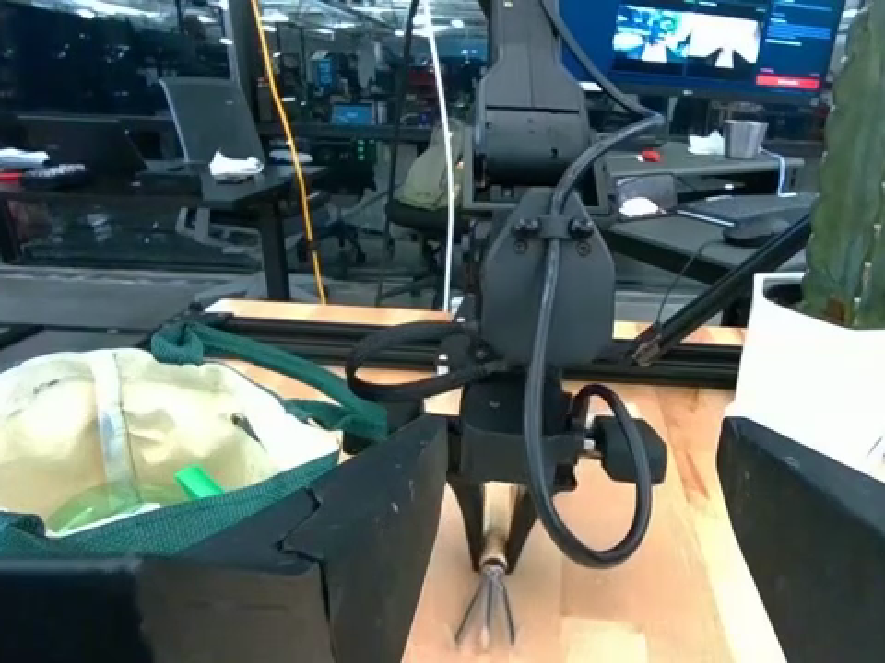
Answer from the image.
Should the end effector go left or right so it's aligned with the bag located at <83, 430>?
[1] left
[2] right
1
Robot self-check: advance 8 inches in gripper direction; still short of the bag located at <83, 430>?
[1] Yes
[2] No
2
